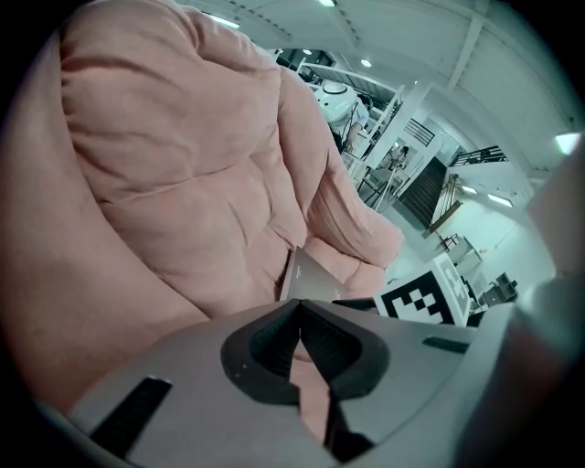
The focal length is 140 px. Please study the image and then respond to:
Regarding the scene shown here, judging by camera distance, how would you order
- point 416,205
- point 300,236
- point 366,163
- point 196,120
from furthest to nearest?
point 416,205 → point 366,163 → point 300,236 → point 196,120

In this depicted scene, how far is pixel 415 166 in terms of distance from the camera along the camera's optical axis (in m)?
2.941

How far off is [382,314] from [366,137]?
2.373 m

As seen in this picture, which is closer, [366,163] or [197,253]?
[197,253]

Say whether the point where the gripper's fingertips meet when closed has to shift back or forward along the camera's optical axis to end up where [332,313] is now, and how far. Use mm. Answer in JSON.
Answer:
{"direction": "back", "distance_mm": 29}

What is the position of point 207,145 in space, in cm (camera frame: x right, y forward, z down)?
(-9.3, 11.9, -9.5)

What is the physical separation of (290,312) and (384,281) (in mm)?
520

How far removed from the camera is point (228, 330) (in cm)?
6.2

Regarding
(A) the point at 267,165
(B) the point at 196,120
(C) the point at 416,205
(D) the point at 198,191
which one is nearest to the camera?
(B) the point at 196,120

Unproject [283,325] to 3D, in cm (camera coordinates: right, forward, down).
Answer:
(-0.8, 8.2, 6.1)

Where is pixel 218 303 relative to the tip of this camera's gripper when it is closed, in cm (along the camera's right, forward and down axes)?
(-9.4, 2.5, 2.5)

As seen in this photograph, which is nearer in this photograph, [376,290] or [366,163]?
[376,290]

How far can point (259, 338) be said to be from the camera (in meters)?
0.061

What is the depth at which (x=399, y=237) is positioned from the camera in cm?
44.4

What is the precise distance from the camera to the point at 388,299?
102 millimetres

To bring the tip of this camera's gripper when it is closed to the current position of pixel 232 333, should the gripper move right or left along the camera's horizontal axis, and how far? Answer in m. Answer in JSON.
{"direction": "left", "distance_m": 0.041}

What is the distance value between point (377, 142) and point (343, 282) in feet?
8.589

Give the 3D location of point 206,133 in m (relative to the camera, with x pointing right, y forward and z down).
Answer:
(-0.090, 0.107, -0.102)

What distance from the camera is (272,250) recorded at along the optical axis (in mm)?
294

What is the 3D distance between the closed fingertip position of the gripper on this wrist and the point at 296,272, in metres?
0.180

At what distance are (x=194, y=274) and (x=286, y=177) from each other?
280mm

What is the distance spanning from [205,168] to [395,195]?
460.4cm

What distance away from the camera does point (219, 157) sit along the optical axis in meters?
0.147

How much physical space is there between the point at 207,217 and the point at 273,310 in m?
0.121

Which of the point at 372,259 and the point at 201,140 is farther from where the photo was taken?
the point at 372,259

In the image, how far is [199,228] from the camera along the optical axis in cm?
12.6

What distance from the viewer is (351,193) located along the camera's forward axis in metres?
0.396
